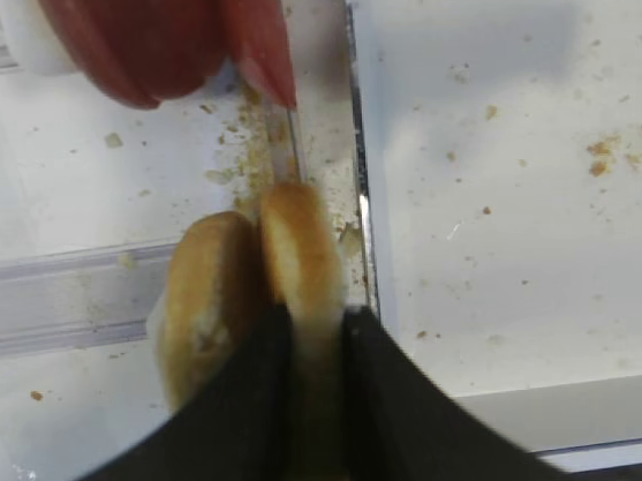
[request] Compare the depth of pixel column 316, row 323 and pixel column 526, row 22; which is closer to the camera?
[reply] pixel column 316, row 323
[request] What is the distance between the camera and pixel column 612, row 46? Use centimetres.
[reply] 17.9
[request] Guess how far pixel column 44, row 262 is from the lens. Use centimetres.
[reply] 20.4
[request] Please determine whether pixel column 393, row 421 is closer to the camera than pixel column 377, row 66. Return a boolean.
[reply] true
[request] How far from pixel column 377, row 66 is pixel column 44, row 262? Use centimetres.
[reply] 13.6
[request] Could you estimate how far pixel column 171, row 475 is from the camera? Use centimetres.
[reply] 6.1
